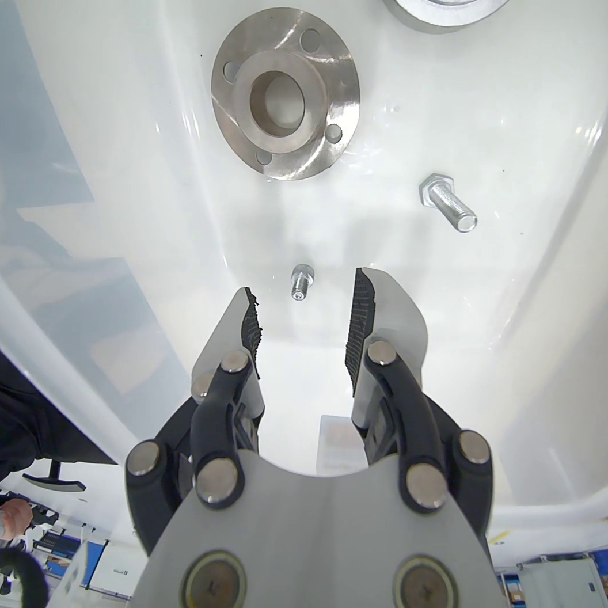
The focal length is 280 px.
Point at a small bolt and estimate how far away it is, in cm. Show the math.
Location: (297, 284)
Opposite edges: (302, 263), (302, 300)
Size in pixels = 300 - 263 = 37 px
Physical size ~ 2.0 cm
Distance = focal length * physical size / size in pixels = 280 * 2.0 / 37 = 15.1 cm
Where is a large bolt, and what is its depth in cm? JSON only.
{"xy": [447, 202], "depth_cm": 10.4}
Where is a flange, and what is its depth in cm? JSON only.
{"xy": [285, 107], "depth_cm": 9.6}
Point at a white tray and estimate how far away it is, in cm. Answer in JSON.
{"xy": [553, 299], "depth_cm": 15.5}
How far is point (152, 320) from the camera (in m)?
0.190
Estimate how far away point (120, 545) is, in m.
3.688
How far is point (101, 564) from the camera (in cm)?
346.8
